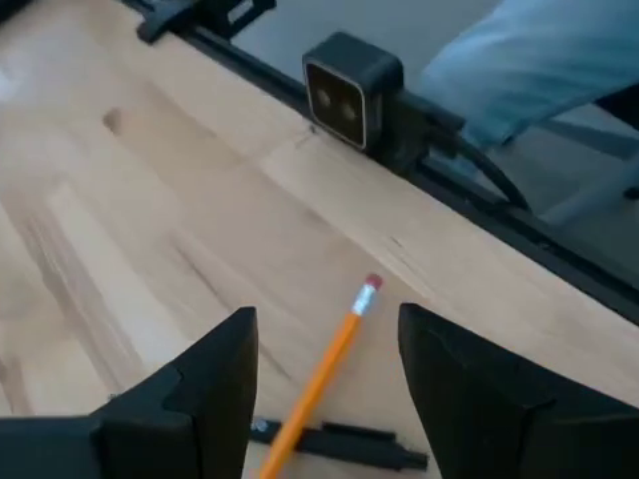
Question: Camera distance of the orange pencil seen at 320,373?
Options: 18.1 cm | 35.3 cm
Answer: 18.1 cm

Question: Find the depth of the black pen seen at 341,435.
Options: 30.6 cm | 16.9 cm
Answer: 16.9 cm

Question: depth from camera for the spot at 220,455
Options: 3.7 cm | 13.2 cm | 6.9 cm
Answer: 6.9 cm

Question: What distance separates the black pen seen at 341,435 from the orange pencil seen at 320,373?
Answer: 2.5 cm

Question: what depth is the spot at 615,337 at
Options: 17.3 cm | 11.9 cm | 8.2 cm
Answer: 17.3 cm

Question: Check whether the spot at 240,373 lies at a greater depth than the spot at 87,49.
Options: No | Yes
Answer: No

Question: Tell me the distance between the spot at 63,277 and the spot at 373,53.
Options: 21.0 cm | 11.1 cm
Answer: 21.0 cm

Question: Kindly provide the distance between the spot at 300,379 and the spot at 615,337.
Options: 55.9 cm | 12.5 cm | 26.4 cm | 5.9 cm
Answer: 12.5 cm

